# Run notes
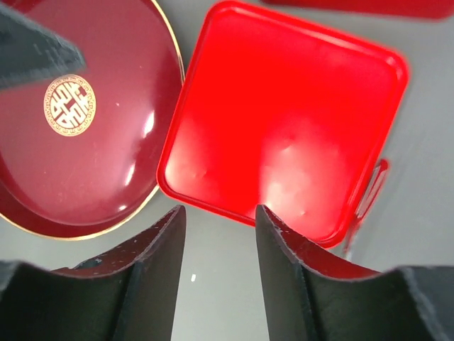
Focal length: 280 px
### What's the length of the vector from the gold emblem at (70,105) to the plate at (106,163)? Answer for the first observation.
82 millimetres

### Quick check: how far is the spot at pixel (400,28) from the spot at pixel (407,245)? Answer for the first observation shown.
197 millimetres

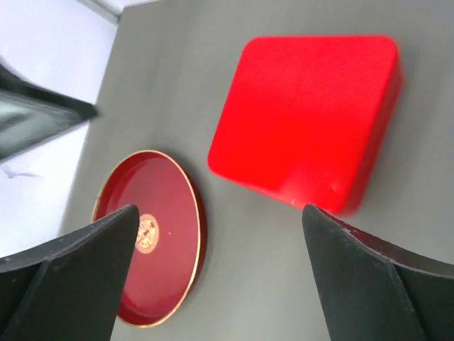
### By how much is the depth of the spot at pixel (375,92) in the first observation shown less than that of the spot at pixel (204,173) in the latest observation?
216 millimetres

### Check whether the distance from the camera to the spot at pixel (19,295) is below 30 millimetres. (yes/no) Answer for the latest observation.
No

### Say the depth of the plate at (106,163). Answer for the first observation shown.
312 millimetres

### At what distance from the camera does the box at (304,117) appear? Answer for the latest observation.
296 millimetres

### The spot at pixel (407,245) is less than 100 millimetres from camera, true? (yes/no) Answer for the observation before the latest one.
No

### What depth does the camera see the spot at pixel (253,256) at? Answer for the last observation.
380 millimetres

